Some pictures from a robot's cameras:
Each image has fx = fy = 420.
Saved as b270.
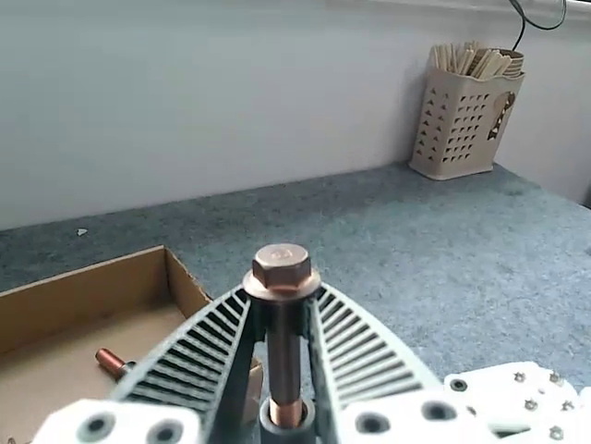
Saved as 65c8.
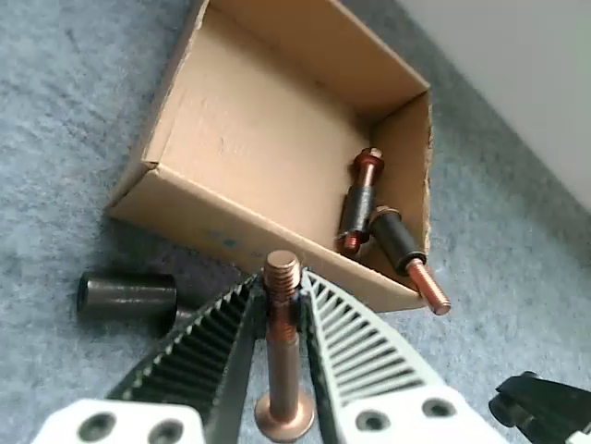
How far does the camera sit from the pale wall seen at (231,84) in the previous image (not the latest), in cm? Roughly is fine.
48 cm
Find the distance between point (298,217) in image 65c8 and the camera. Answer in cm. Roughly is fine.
24 cm
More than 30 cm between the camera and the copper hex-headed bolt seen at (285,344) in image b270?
No
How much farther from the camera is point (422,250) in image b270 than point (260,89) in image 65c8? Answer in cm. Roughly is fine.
23 cm
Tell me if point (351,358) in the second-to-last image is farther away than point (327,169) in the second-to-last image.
No
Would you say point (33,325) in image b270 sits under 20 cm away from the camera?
No
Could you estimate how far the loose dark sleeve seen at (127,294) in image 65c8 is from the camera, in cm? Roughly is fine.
16 cm
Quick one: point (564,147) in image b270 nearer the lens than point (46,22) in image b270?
No
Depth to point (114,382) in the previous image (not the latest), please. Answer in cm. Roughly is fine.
29 cm
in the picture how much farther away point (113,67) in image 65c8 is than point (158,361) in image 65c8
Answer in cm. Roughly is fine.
11 cm
